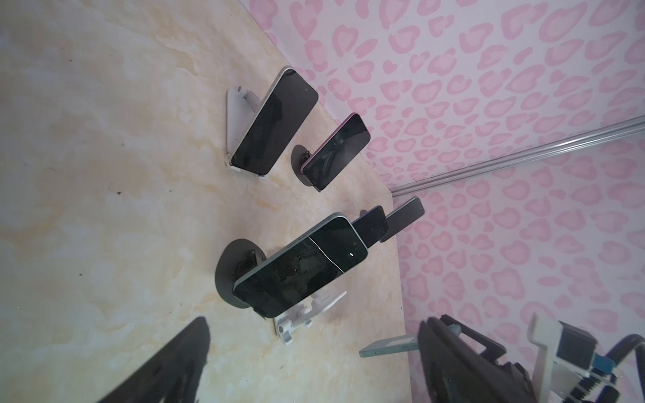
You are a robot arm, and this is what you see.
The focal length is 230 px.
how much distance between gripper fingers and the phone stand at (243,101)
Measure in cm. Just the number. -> 36.5
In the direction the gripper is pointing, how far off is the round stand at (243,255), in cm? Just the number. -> 19.2
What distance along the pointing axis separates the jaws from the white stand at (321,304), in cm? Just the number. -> 15.2
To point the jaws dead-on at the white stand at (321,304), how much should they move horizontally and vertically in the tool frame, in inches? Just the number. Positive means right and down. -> 0.5, 6.4
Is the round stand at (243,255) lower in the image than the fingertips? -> no
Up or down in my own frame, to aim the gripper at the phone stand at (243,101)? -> up
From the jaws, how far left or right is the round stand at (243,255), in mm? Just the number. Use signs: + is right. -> -96
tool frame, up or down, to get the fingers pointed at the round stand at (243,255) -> down
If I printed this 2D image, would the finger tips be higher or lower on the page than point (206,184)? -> lower
